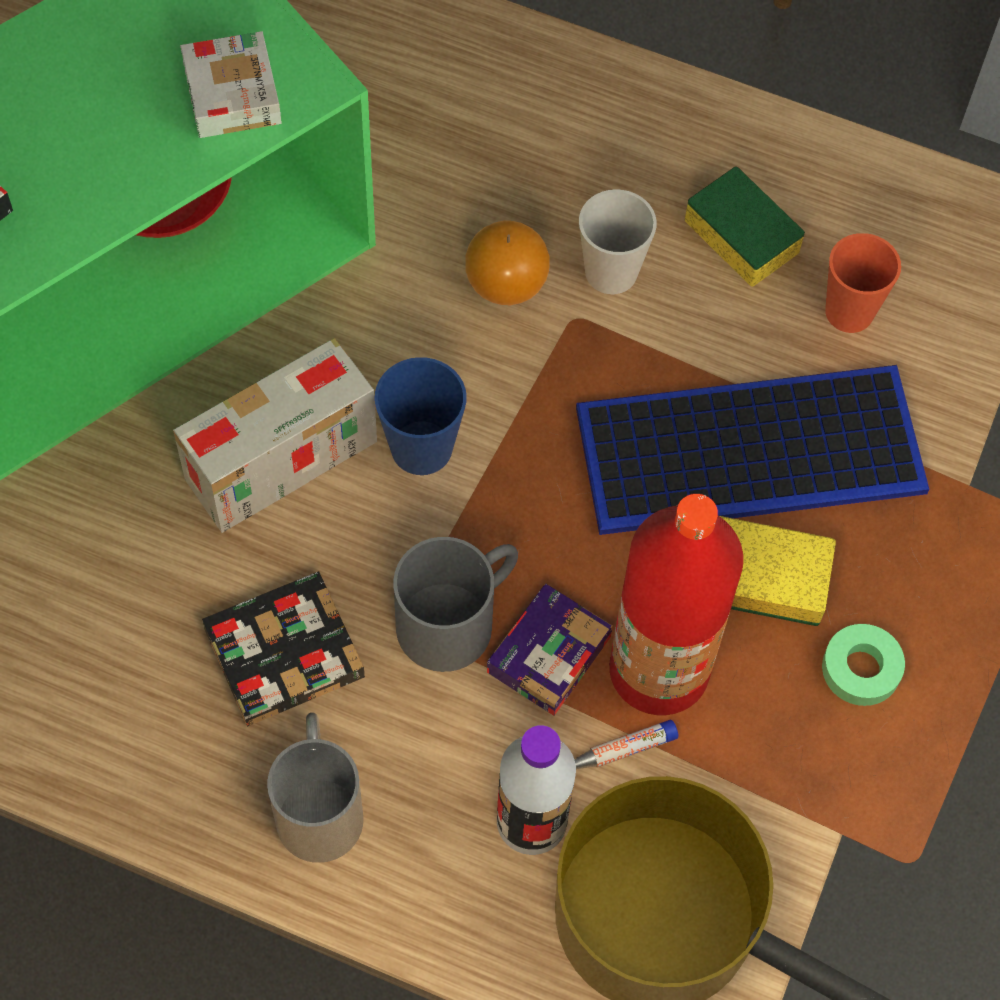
### If you measured straight from the pot at [673, 897] to the box at [283, 648] with a ruler, what would you get? Roughly is fine.
The 3D distance between the pot at [673, 897] and the box at [283, 648] comes to 39 cm.

### If you measured straight from the surface at [241, 417] to the bottle at [674, 606] with a ruler, what would you get? Roughly is fine.
The 3D distance between the surface at [241, 417] and the bottle at [674, 606] comes to 44 cm.

### If you measured straight from the surface at [324, 201] to the keyboard at [752, 447] with a ruler, what would you get? Roughly is fine.
The 3D distance between the surface at [324, 201] and the keyboard at [752, 447] comes to 48 cm.

### If you measured straight from the surface at [681, 769] to the surface at [164, 793] with a ruler, what would you get? Roughly is fine.
The 3D distance between the surface at [681, 769] and the surface at [164, 793] comes to 44 cm.

